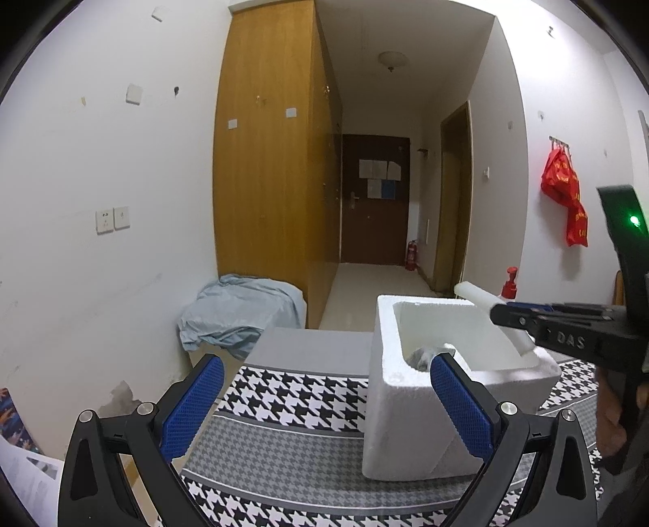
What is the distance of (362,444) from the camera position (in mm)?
268

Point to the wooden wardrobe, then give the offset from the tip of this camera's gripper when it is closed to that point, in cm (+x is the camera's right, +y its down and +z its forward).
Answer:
(275, 162), offset (-28.0, -69.3, 111.2)

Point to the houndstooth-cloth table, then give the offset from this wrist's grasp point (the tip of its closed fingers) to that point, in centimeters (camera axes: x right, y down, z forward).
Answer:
(284,409), offset (-6.1, 15.0, 19.6)

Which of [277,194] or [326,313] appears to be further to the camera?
[326,313]

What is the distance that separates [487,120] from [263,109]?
62.45 inches

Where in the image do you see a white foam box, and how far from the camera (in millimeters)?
[410, 409], 164 millimeters

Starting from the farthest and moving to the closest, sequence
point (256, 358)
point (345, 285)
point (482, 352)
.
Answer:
point (345, 285) → point (256, 358) → point (482, 352)

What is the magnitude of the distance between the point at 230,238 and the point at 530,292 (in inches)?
74.47

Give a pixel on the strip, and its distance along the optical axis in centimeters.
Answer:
(478, 295), 20.6 centimeters

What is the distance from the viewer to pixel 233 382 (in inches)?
14.72

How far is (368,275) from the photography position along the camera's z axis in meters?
3.39

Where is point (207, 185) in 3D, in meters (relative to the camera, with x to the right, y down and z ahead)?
(-0.696, -0.561, 1.260)

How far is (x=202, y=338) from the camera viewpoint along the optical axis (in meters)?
1.02

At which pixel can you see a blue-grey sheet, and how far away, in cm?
(243,311), 113.3 cm

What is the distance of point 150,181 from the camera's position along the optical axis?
2.666 ft

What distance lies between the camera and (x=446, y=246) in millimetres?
2623

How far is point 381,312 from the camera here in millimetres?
272

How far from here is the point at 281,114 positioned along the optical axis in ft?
3.76

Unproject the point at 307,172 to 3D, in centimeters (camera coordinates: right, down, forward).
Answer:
(-10.5, -59.7, 126.1)

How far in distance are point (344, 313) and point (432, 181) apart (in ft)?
6.73

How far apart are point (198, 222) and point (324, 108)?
129.7 cm

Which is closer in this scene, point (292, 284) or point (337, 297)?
point (292, 284)
